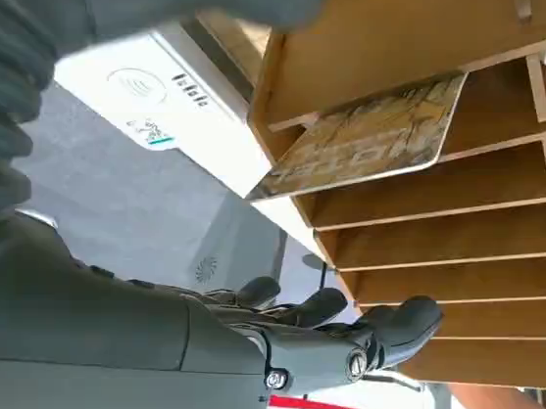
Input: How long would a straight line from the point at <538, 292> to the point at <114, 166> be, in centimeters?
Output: Best guess: 211.3 cm.
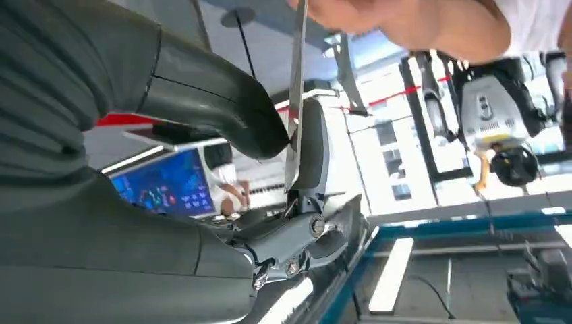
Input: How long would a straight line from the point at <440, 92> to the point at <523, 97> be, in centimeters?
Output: Best guess: 42.0 cm.
